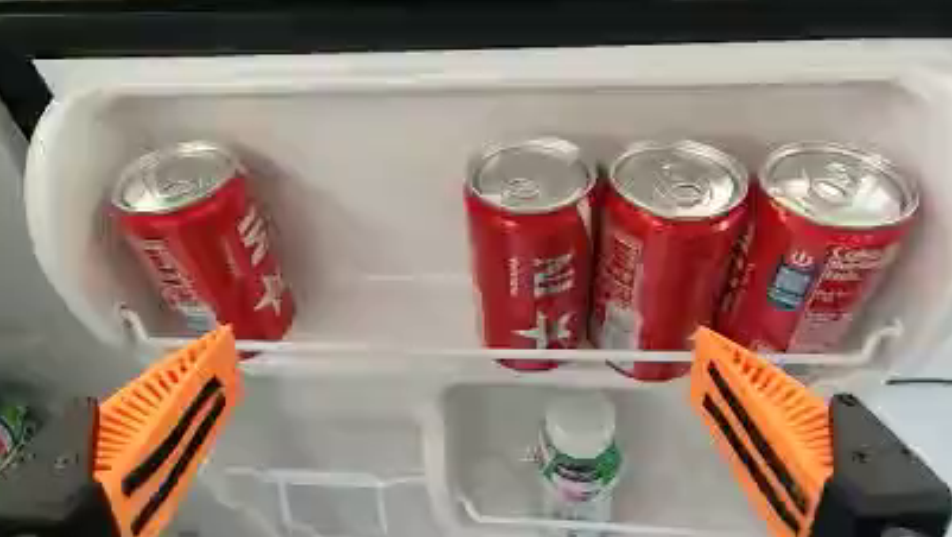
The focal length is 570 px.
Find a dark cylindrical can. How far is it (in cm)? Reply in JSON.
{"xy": [673, 207], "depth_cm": 21.8}
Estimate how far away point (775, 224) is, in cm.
21.7
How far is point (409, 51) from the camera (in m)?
0.241
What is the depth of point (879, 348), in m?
0.243
